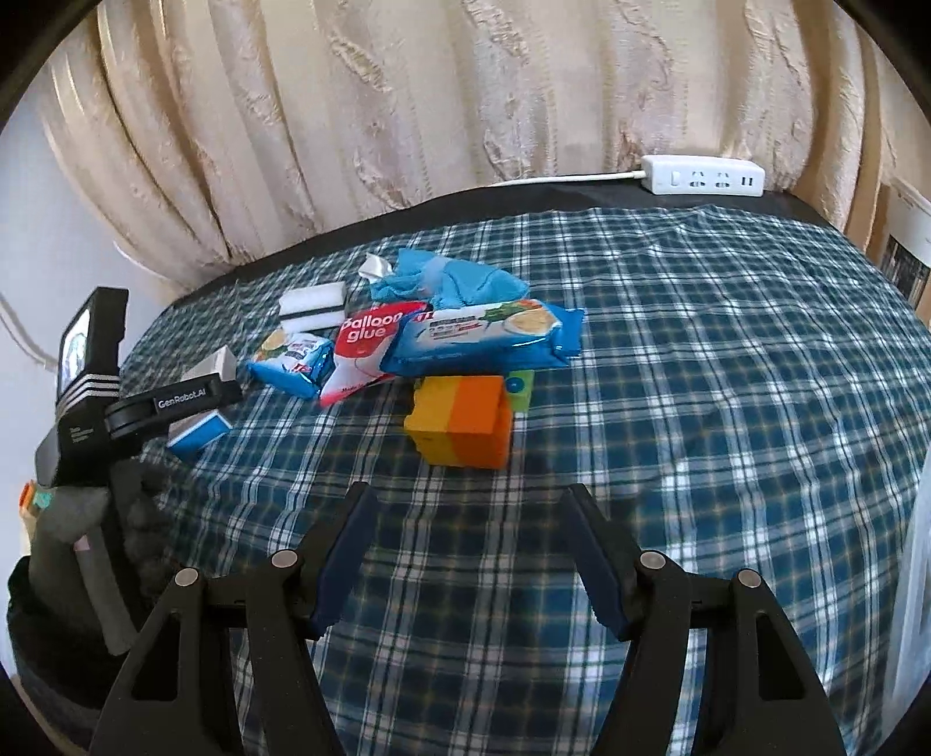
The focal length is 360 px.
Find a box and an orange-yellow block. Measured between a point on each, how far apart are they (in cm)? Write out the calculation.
Box: pixel (201, 434), depth ≈ 21.9 cm
Orange-yellow block: pixel (463, 428), depth ≈ 14.6 cm
Offset across the image ≈ 20.3 cm
Depth offset = 21.9 − 14.6 = 7.3 cm
Straight-line distance = √(offset across the image² + depth offset²) = √(20.3² + 7.3²) = 21.6 cm
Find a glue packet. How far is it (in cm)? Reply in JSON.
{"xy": [364, 349], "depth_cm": 21.3}
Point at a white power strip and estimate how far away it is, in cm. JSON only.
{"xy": [704, 175], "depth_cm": 29.9}
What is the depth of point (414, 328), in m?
0.182
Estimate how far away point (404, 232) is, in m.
0.377
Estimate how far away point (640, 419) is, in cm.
15.9
